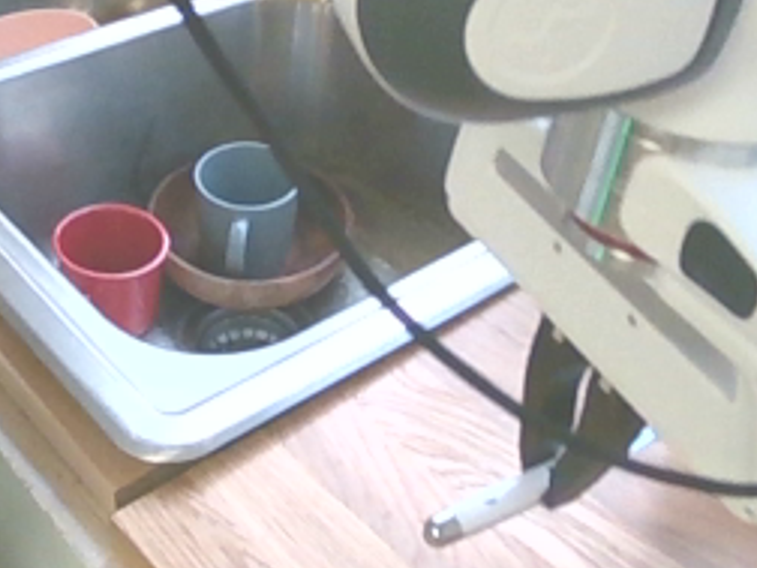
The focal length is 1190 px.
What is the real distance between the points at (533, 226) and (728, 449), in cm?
11.5
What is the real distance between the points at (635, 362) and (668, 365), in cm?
1.7
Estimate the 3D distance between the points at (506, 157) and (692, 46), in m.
0.17
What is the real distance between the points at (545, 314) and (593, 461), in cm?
6.5
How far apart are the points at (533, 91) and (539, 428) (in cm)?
23.5
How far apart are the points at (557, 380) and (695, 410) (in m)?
0.09
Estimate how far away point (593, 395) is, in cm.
47.4
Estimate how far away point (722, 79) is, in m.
0.36
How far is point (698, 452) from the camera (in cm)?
41.2
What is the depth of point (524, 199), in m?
0.48
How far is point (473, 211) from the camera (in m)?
0.51
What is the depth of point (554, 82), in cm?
32.4
